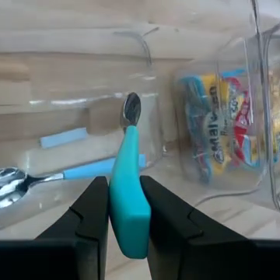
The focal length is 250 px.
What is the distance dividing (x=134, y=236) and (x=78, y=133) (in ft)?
0.531

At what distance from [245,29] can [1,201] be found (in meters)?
0.409

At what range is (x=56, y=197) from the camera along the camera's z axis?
0.212m

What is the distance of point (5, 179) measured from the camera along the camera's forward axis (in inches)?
6.73

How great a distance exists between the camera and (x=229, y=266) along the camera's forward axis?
4.5 centimetres

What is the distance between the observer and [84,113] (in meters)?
0.228

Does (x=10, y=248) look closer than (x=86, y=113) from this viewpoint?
Yes

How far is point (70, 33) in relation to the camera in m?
0.218

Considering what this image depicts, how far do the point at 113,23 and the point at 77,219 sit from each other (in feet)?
0.748

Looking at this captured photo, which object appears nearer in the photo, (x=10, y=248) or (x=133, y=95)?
(x=10, y=248)

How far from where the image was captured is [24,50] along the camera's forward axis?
191 millimetres

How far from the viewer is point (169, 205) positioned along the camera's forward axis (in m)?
0.079

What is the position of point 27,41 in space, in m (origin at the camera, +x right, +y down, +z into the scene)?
(-0.091, -0.080, 0.193)

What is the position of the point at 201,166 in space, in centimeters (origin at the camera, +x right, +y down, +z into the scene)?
(6.7, 3.0, 29.5)

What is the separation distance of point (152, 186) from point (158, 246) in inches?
0.94

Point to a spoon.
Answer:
[127,148]

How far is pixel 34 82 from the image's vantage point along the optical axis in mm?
197

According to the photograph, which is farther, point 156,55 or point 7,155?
point 156,55
